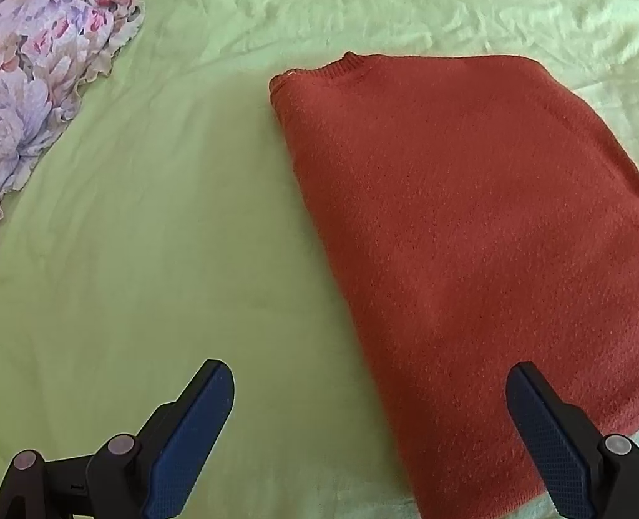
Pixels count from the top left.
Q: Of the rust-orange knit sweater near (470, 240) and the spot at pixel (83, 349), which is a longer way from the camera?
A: spot at pixel (83, 349)
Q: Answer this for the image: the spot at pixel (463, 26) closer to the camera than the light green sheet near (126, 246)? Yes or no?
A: no
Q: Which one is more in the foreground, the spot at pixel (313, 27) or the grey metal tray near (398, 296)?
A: grey metal tray not visible
